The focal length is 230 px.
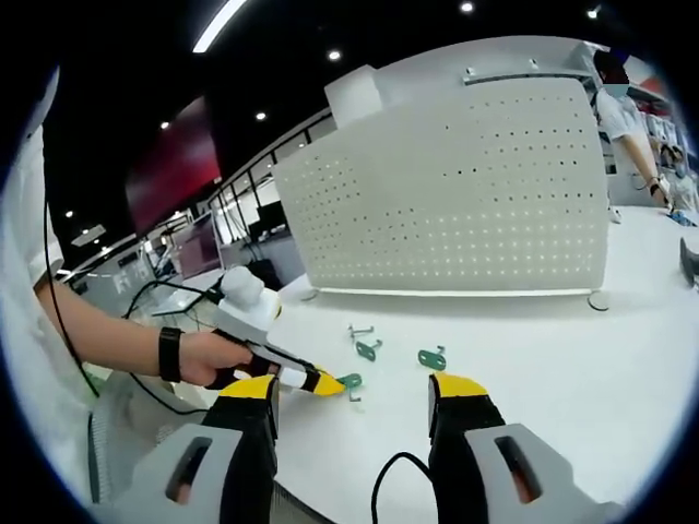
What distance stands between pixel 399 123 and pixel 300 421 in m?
0.48

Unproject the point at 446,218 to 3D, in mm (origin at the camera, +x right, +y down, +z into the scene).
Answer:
(161, -88, 371)

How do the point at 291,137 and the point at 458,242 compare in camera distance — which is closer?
the point at 458,242

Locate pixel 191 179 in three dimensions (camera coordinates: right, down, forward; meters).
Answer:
(-0.544, -0.304, 0.594)

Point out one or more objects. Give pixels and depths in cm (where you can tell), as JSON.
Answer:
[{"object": "plate", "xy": [459, 197], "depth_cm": 34.0}, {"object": "person", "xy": [628, 109]}, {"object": "green hook", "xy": [350, 382], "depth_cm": 28.6}]

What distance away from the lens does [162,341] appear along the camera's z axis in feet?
0.56

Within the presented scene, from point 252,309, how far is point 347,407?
0.17m

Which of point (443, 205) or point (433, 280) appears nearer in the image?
point (443, 205)

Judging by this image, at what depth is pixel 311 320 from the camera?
20.03 inches

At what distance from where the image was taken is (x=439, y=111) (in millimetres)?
288

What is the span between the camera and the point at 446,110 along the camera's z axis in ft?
0.92

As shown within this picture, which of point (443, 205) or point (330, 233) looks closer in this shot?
point (443, 205)

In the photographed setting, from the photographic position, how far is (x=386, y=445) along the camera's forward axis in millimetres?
190

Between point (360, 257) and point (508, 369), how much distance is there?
1.233 feet

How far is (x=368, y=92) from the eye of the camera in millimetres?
2111

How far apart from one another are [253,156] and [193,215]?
453.0 centimetres

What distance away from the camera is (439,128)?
302mm

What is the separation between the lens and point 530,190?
0.27 meters
